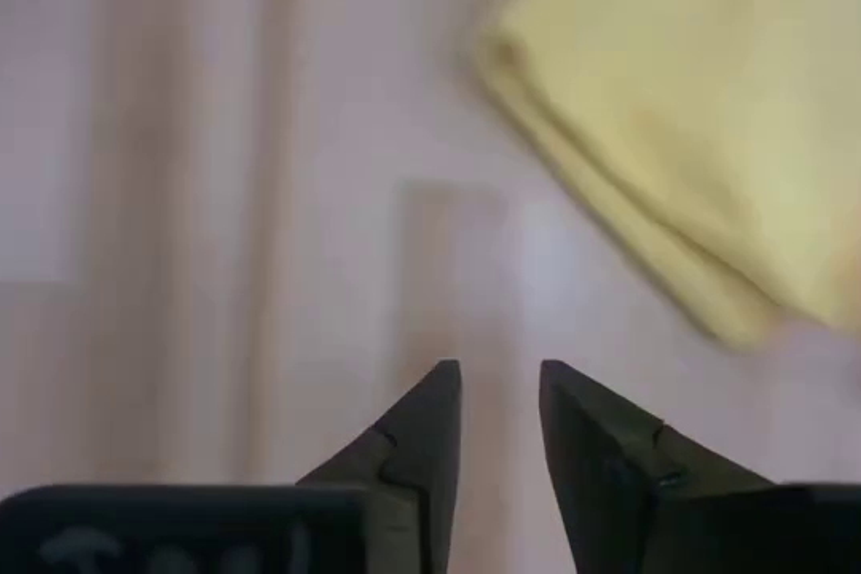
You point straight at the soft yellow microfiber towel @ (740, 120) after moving 9.8 centimeters to the right and 4.7 centimeters up.
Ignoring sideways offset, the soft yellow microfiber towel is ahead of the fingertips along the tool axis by 10.7 centimeters.
